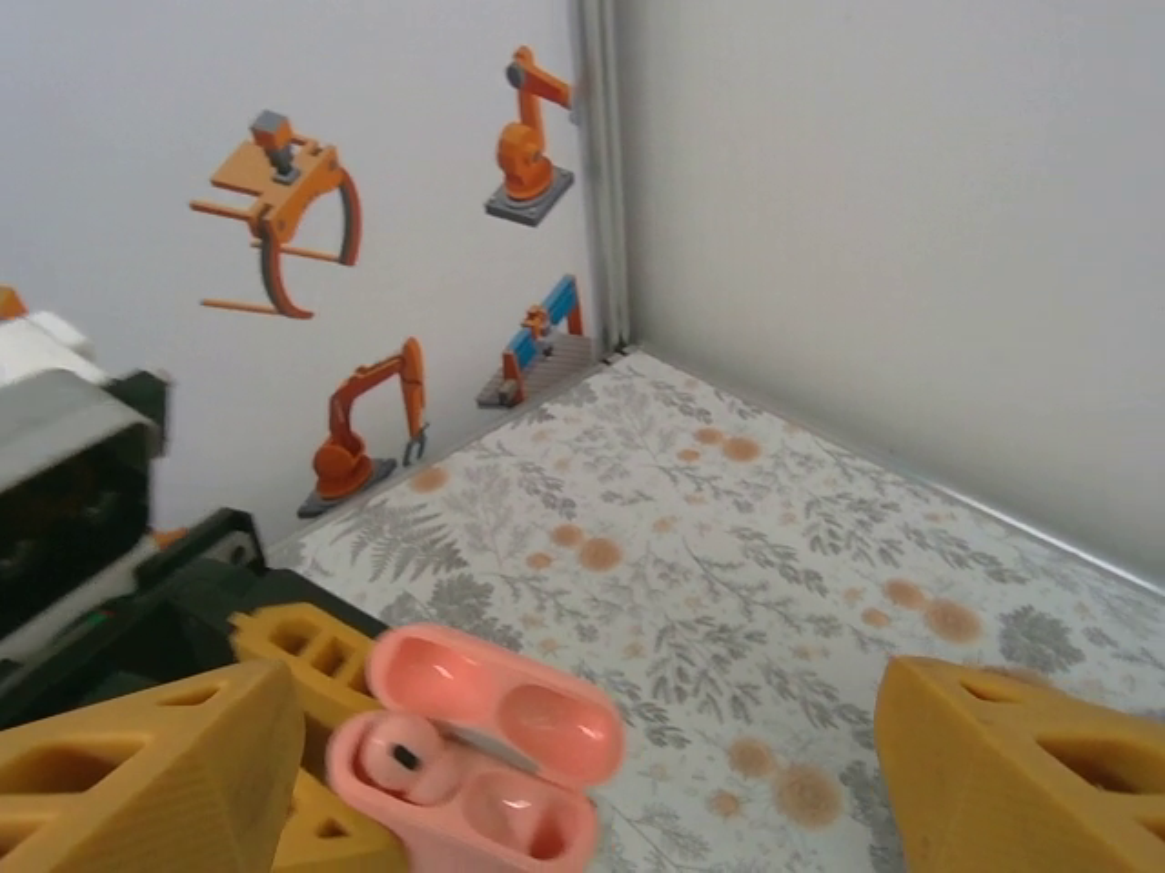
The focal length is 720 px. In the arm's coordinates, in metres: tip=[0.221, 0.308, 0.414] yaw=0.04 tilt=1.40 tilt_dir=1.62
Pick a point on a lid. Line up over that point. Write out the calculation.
Lid: pixel (492, 695)
Spot straight below the gripper: below the picture
Gap right in the picture ≈ -0.025 m
Gap up in the picture ≈ 0.038 m
Picture right, in the arm's axes = (cos(yaw), sin(yaw)) = (cos(0.04), sin(0.04)) = (0.999, 0.040)
Picture up, in the arm's axes = (-sin(yaw), cos(yaw)) = (-0.040, 0.999)
Move = gap right × picture right + gap up × picture up = -0.025 × (0.999, 0.040) + 0.038 × (-0.040, 0.999) = (-0.026, 0.037) m
New position = tip + move = (0.221, 0.308) + (-0.026, 0.037) = (0.195, 0.345) m
Length of the move = √((-0.026)² + 0.037²) = 0.045 m
Lined up already (within 0.02 m)? 0.045 ≥ 0.02, so no
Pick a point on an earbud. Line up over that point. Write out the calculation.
Earbud: pixel (406, 755)
Spot straight below the gripper: below the picture
Gap right in the picture ≈ -0.043 m
Gap up in the picture ≈ 0.027 m
Picture right, in the arm's axes = (cos(yaw), sin(yaw)) = (cos(0.04), sin(0.04)) = (0.999, 0.040)
Picture up, in the arm's axes = (-sin(yaw), cos(yaw)) = (-0.040, 0.999)
Move = gap right × picture right + gap up × picture up = -0.043 × (0.999, 0.040) + 0.027 × (-0.040, 0.999) = (-0.044, 0.025) m
New position = tip + move = (0.221, 0.308) + (-0.044, 0.025) = (0.177, 0.333) m
Length of the move = √((-0.044)² + 0.025²) = 0.051 m
Lined up already (within 0.02 m)? 0.051 ≥ 0.02, so no
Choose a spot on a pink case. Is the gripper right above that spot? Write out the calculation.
Pink case: pixel (519, 813)
Spot straight below the gripper: below the picture
Gap right in the picture ≈ -0.021 m
Gap up in the picture ≈ 0.021 m
Picture right, in the arm's axes = (cos(yaw), sin(yaw)) = (cos(0.04), sin(0.04)) = (0.999, 0.040)
Picture up, in the arm's axes = (-sin(yaw), cos(yaw)) = (-0.040, 0.999)
Move = gap right × picture right + gap up × picture up = -0.021 × (0.999, 0.040) + 0.021 × (-0.040, 0.999) = (-0.022, 0.020) m
New position = tip + move = (0.221, 0.308) + (-0.022, 0.020) = (0.199, 0.328) m
Length of the move = √((-0.022)² + 0.020²) = 0.030 m
Lined up (within 0.02 m)? 0.030 ≥ 0.02, so no
